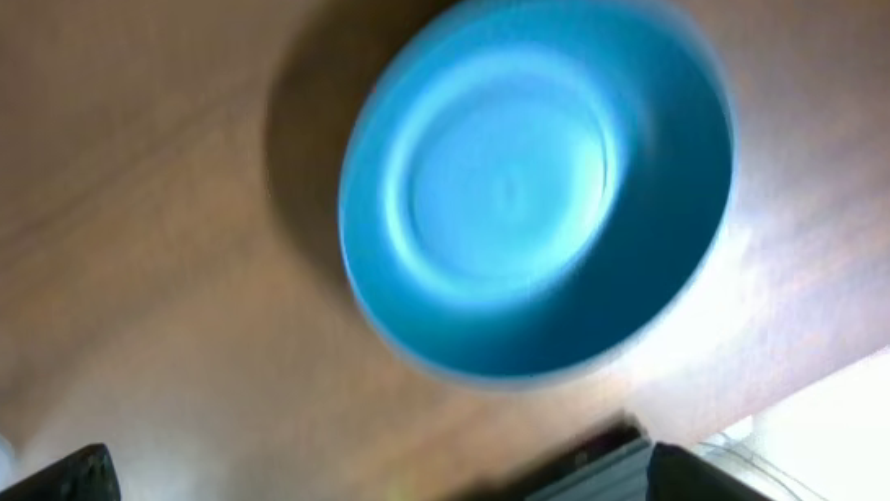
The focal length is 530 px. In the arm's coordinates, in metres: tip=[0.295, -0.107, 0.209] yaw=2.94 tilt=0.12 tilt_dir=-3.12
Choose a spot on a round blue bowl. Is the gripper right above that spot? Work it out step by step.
Round blue bowl: at (537, 173)
Where the gripper would land: (327, 190)
Error right in the picture: about 0.118 m
Error up in the picture: about 0.008 m
Picture right, in the arm's axes = (cos(yaw), sin(yaw)) = (cos(2.94), sin(2.94)) = (-0.980, 0.200)
Picture up, in the arm's axes = (-sin(yaw), cos(yaw)) = (-0.200, -0.980)
Move = error right * picture right + error up * picture up = 0.118 * (-0.980, 0.200) + 0.008 * (-0.200, -0.980) = (-0.117, 0.016) m
New position = tip + move = (0.295, -0.107) + (-0.117, 0.016) = (0.178, -0.091) m
Length of the move = sqrt((-0.117)^2 + 0.016^2) = 0.118 m
Lined up (within 0.02 m)? 0.118 >= 0.02, so no
